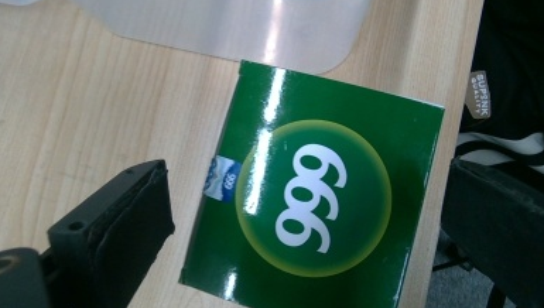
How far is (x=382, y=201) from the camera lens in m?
0.10

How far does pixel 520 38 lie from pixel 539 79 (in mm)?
37

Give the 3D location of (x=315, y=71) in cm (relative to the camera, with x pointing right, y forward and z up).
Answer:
(2.7, 19.1, 5.2)

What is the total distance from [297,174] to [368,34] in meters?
0.13

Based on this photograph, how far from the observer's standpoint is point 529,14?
0.784 feet

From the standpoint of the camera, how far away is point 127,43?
207 millimetres

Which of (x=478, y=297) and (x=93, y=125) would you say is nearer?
(x=93, y=125)

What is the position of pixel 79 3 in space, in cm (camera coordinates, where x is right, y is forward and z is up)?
(-11.1, 17.7, 8.7)

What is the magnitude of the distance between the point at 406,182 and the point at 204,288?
0.263 ft

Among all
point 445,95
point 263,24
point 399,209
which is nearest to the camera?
point 399,209

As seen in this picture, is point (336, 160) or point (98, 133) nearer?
point (336, 160)

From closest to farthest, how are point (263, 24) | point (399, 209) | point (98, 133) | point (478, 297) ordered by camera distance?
point (399, 209) < point (263, 24) < point (98, 133) < point (478, 297)

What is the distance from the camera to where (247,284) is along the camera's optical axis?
0.11 meters

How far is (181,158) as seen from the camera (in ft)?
0.64

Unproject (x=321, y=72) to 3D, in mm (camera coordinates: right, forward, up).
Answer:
(31, 191, 51)

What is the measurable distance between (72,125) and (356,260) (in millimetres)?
199

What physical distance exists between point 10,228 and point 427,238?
26.4cm

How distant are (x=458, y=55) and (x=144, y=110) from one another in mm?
199

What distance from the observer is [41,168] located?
20.4 cm

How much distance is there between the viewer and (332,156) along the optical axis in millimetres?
108

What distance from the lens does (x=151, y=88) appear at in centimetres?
20.2

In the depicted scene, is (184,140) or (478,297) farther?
(478,297)

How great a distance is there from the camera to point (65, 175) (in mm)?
202
